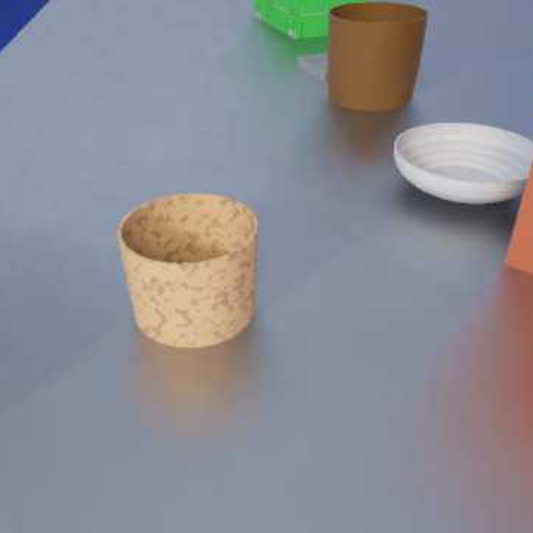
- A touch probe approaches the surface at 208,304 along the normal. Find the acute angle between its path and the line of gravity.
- approximately 87°
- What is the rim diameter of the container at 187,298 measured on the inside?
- approximately 6 cm
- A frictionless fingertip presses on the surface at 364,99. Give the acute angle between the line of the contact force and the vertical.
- approximately 85°
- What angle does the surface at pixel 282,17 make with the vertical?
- approximately 0°
